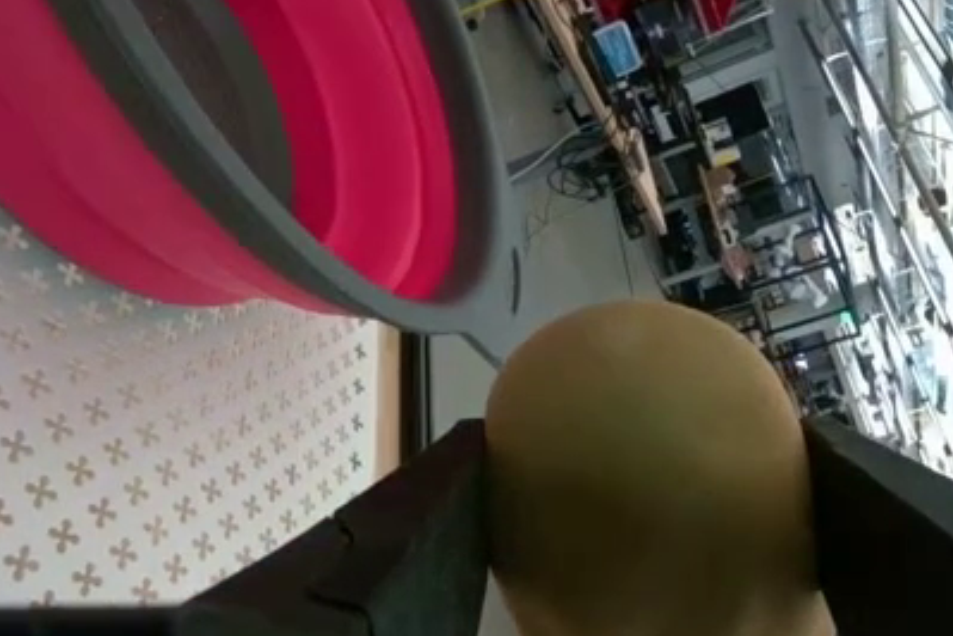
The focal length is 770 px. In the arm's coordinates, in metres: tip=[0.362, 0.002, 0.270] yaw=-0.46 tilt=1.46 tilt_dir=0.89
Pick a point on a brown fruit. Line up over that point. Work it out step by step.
Brown fruit: pixel (650, 508)
Spot straight below the gripper: (643, 449)
Gap right in the image ≈ -0.006 m
Gap up in the image ≈ -0.017 m
Image right, in the arm's axes = (cos(yaw), sin(yaw)) = (cos(-0.46), sin(-0.46)) = (0.896, -0.444)
Image up, in the arm's axes = (-sin(yaw), cos(yaw)) = (0.444, 0.896)
Move = gap right × image right + gap up × image up = -0.006 × (0.896, -0.444) + (-0.017) × (0.444, 0.896) = (-0.013, -0.013) m
Target = tip + move = (0.362, 0.002) + (-0.013, -0.013) = (0.349, -0.011) m
Length of the move = √((-0.013)² + (-0.013)²) = 0.018 m
Lined up before the move (within 0.02 m)? 0.018 < 0.02, so yes
